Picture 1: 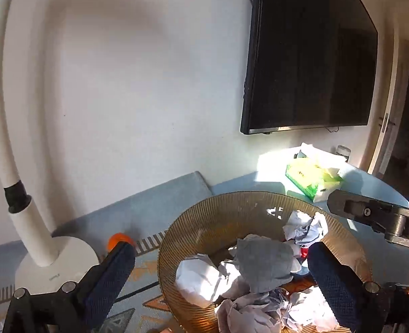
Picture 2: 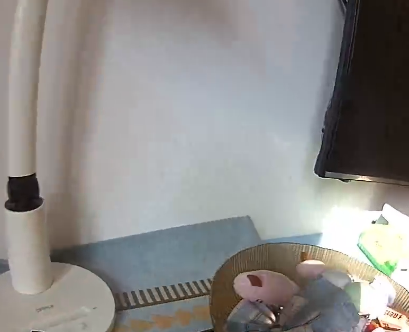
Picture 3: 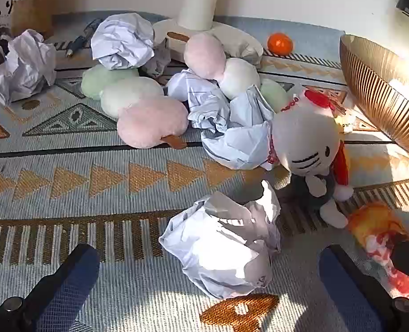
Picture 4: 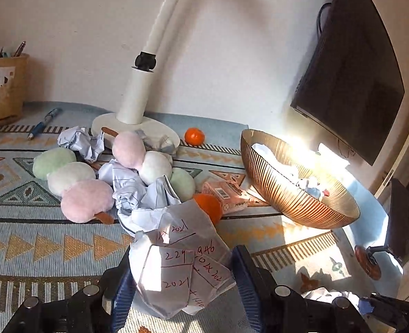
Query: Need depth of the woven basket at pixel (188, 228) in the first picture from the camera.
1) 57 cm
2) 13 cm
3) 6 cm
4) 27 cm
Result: 4
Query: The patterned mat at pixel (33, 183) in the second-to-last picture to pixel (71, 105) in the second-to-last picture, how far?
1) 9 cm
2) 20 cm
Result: 1
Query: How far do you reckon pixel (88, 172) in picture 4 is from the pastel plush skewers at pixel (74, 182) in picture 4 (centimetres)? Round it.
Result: 2 cm
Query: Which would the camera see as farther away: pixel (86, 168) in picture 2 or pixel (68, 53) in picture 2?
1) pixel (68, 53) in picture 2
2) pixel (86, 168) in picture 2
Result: 2
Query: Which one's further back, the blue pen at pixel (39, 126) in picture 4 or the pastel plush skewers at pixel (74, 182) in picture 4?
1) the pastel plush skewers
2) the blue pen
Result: 2
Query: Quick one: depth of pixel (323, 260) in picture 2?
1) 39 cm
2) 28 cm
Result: 1
